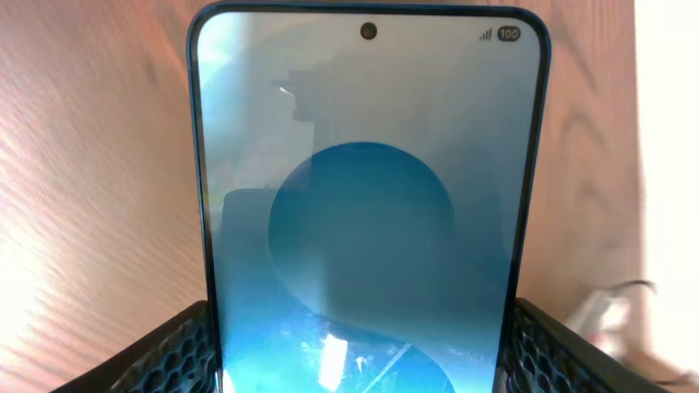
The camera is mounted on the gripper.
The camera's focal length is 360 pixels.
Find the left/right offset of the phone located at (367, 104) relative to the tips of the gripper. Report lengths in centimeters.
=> Right by 0.4 centimetres
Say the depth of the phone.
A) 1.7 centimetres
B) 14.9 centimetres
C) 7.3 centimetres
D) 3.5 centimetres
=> C)
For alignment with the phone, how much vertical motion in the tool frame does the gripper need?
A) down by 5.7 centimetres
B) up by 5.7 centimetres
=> B)
